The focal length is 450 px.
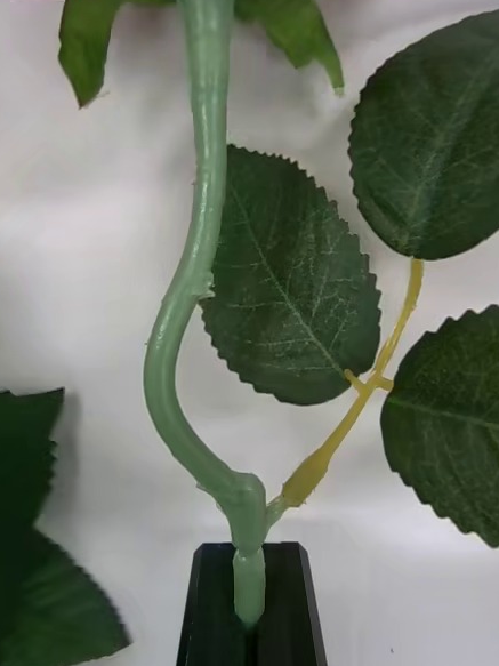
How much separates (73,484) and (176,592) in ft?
0.140

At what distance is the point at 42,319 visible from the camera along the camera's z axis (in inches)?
4.48

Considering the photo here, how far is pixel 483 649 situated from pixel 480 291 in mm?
98

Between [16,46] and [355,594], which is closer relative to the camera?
[16,46]

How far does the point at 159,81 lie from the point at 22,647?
0.489 feet

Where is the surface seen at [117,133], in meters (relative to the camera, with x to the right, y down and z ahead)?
(-0.031, -0.047, 0.103)

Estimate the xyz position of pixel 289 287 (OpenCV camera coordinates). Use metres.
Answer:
(0.008, -0.010, 0.096)

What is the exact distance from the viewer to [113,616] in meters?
0.129

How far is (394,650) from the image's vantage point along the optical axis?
0.124 m

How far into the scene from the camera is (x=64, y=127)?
0.341 ft

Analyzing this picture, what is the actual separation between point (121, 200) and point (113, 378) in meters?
0.045

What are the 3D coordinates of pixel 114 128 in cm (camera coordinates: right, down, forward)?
(-3.1, -4.8, 10.3)

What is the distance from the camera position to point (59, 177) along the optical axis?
10.6 centimetres

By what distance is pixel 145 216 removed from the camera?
4.20 inches

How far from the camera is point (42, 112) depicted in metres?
0.104

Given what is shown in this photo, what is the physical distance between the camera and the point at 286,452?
0.116m

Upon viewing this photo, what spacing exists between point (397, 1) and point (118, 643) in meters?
0.178

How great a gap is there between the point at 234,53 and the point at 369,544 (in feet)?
0.409

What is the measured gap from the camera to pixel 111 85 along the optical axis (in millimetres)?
101

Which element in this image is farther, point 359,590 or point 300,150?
point 359,590

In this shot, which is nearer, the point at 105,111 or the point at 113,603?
the point at 105,111
